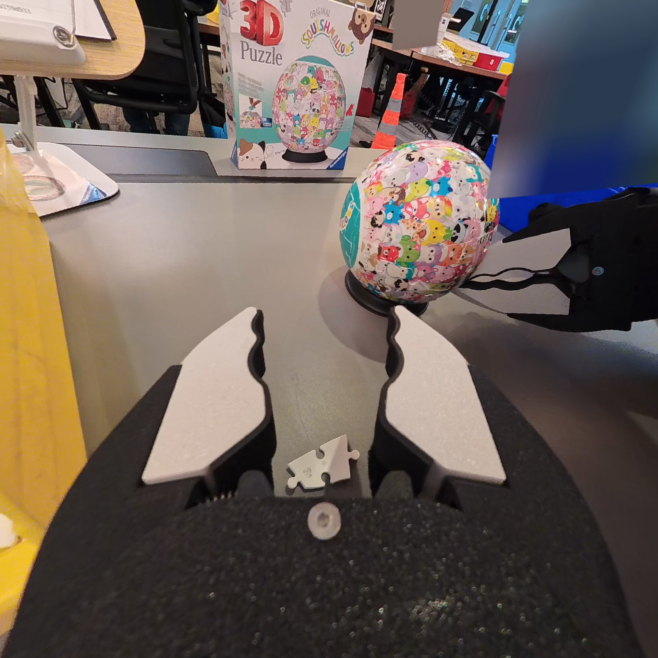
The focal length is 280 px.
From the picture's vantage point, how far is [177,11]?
112.7 centimetres

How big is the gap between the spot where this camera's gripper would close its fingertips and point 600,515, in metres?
0.22

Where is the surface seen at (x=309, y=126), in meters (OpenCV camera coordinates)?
(-0.030, -0.311, 0.424)

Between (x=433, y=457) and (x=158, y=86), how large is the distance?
188.5 centimetres

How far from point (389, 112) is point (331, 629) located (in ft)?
7.04

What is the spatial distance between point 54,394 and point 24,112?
1.060ft

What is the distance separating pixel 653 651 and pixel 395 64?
3.25m

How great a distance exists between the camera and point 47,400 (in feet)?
0.38

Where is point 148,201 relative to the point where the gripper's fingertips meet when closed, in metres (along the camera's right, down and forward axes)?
(-0.207, -0.138, 0.177)

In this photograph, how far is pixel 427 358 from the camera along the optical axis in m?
0.09

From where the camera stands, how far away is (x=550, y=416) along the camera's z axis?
0.22 meters

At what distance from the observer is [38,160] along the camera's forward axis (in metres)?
0.30

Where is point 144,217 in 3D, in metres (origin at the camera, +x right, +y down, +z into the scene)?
(-0.200, -0.121, 0.299)

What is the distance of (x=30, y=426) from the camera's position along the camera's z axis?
3.63 inches

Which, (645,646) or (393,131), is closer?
(645,646)

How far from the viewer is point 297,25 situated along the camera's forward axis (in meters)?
0.34

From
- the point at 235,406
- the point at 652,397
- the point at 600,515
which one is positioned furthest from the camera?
the point at 652,397

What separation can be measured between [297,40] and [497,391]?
47.1 cm

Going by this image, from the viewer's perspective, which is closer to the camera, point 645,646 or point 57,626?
point 57,626

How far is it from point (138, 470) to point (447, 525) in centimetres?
6.4

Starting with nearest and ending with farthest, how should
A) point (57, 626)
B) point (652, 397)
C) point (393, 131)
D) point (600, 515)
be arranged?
point (57, 626), point (600, 515), point (652, 397), point (393, 131)

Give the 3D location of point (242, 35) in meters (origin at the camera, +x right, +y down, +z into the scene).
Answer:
(-0.101, -0.341, 0.320)

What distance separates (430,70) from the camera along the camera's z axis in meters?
2.38

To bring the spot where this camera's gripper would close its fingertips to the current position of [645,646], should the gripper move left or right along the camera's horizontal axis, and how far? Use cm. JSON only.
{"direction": "right", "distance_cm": 16.1}

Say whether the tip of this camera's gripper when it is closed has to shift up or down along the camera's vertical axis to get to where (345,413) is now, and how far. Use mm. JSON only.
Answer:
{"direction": "down", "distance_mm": 68}

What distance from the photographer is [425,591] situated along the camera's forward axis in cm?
4.1

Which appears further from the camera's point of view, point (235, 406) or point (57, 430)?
point (57, 430)
